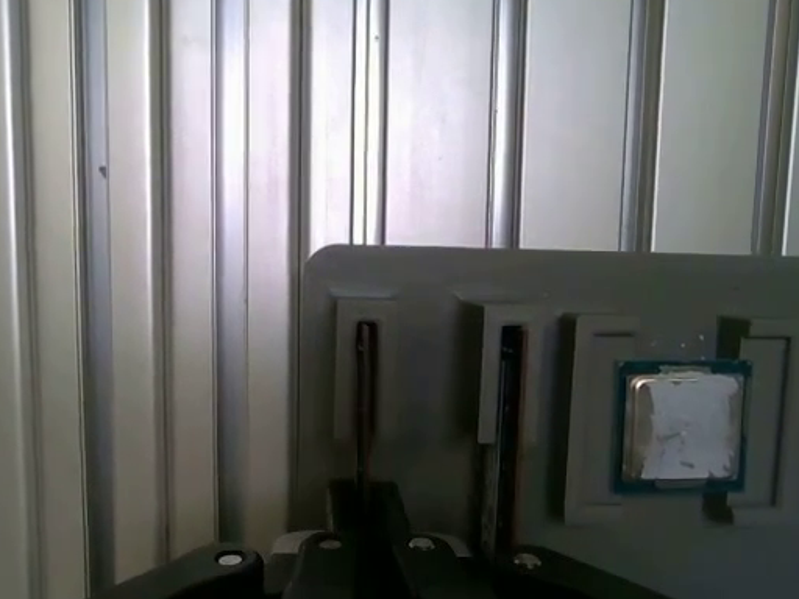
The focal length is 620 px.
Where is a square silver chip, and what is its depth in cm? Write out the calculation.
Position in the image: (679, 426)
Edge pixels: (623, 425), (742, 425)
Size in the image = 742 − 623 = 119 px
Actual size ≈ 3.2 cm
Distance from the camera = focal length × actual size / size in the image = 620 × 3.2 / 119 = 16.7 cm
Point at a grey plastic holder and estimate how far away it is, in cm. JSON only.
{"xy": [443, 278], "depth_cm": 17.0}
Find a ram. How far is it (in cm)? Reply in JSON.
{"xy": [364, 403], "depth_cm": 15.7}
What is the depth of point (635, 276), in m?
0.170
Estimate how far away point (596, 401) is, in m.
0.166
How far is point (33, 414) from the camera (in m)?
0.182
